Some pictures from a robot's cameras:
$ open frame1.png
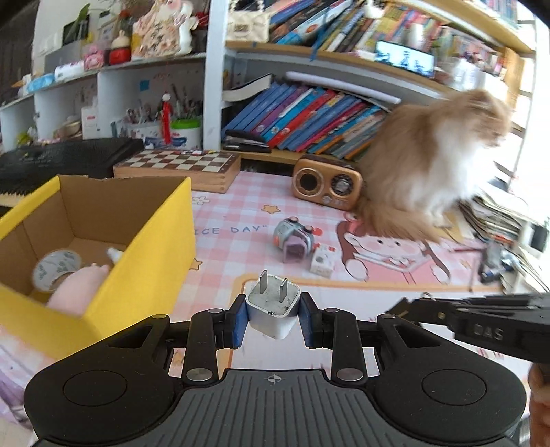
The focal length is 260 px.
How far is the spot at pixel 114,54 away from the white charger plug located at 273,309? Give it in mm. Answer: They're about 835mm apart.
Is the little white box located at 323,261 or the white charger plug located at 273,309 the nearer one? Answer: It's the white charger plug.
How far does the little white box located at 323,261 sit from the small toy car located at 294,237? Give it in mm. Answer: Roughly 53mm.
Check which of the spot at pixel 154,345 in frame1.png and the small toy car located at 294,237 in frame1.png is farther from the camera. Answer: The small toy car located at 294,237 in frame1.png, I'd say.
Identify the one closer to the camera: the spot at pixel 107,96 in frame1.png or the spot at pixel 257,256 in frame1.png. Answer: That's the spot at pixel 257,256 in frame1.png.
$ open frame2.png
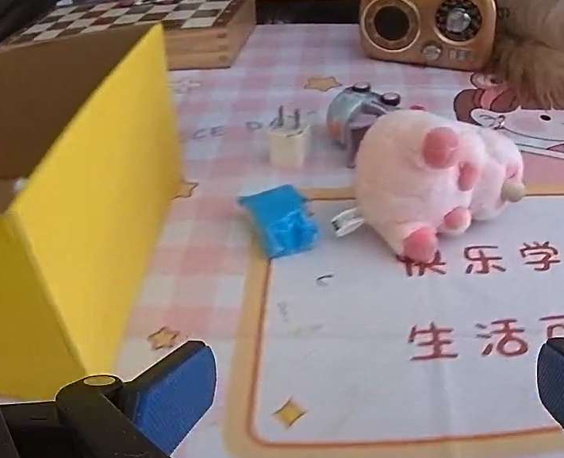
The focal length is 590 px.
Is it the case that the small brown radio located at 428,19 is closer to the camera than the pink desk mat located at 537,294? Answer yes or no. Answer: no
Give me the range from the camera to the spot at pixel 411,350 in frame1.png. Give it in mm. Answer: Maybe 64mm.
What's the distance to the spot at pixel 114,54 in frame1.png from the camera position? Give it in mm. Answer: Close to 499mm.
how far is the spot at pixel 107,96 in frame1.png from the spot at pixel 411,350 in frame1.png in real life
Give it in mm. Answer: Approximately 962mm.
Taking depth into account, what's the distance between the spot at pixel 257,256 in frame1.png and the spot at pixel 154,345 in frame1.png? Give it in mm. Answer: Roughly 301mm.
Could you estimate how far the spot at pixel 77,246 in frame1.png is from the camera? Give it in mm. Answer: 332mm.
